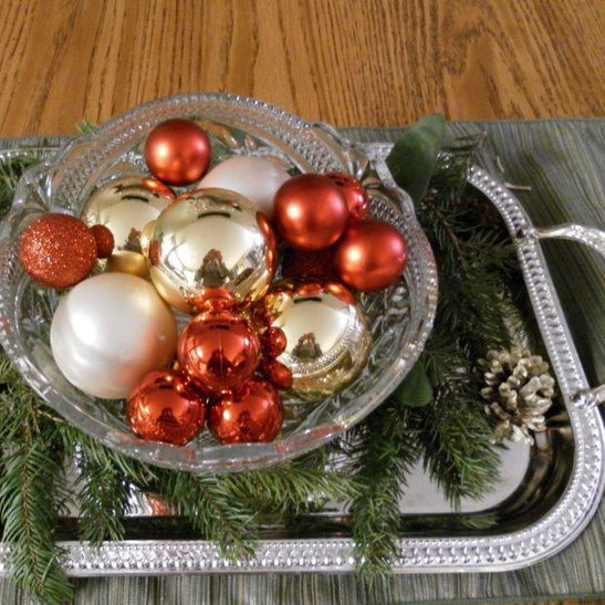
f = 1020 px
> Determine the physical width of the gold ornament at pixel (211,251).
61 millimeters
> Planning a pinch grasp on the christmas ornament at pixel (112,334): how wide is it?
59 millimeters
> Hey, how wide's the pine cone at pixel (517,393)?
50 millimeters
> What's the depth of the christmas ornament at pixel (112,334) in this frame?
482 millimeters
